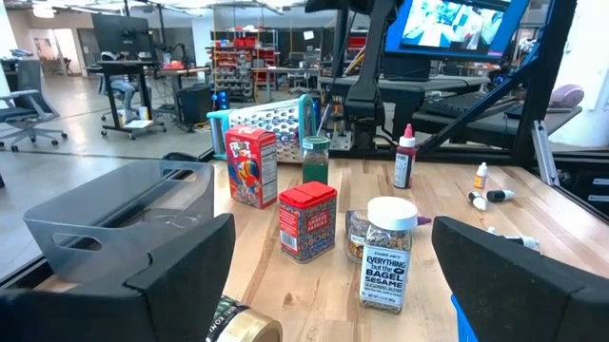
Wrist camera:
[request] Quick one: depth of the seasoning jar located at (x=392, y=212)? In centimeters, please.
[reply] roughly 29.9 centimeters
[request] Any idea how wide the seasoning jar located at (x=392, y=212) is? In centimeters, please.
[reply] roughly 4.4 centimeters
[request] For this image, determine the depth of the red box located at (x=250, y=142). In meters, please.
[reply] roughly 0.496 meters
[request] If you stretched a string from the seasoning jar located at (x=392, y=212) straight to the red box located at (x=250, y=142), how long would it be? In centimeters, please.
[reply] roughly 27.7 centimeters
